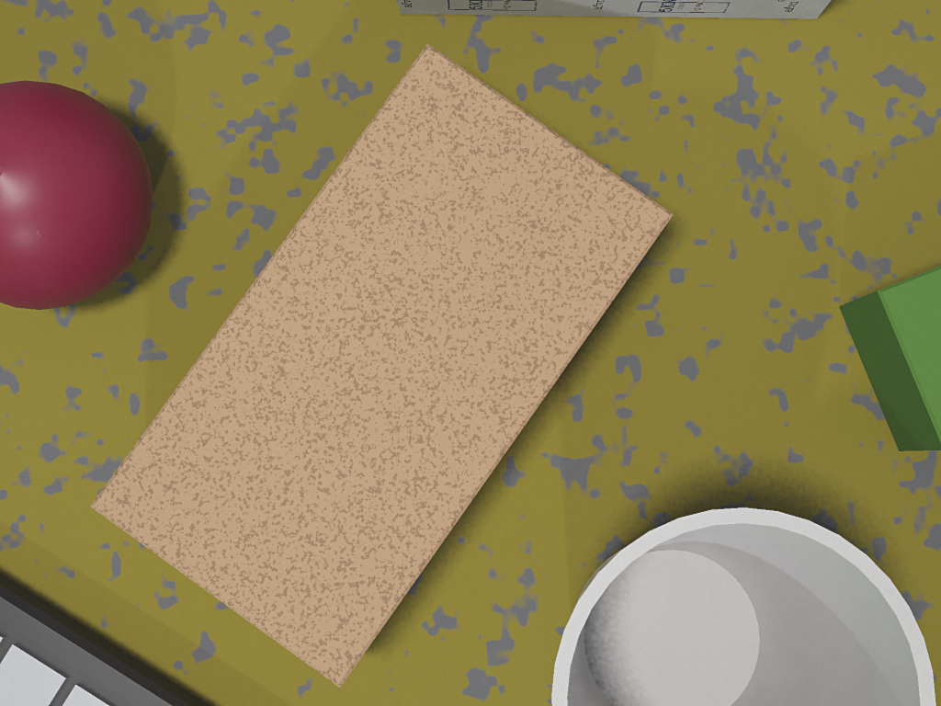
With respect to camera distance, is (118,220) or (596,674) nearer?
(118,220)

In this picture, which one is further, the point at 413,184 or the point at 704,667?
the point at 704,667

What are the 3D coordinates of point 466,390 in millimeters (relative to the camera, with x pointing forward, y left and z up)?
(301, 1, -9)

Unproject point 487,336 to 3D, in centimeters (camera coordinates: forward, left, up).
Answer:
(30.2, -0.4, 0.4)

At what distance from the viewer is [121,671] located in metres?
0.333

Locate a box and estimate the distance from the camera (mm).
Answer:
[381, 364], 301 mm

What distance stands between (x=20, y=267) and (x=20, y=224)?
0.037ft

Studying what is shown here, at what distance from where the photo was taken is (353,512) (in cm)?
29.8

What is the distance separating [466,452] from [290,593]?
0.051m

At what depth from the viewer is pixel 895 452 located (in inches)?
13.84

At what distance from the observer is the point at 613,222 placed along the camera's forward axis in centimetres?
30.4

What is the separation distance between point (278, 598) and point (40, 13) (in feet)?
0.589

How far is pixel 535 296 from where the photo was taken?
0.302 m

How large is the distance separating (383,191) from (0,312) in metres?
0.121

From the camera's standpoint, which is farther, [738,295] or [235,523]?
[738,295]

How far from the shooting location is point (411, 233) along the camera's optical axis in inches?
11.95

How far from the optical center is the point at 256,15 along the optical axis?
36.1 centimetres

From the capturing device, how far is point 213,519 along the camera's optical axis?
29.8cm
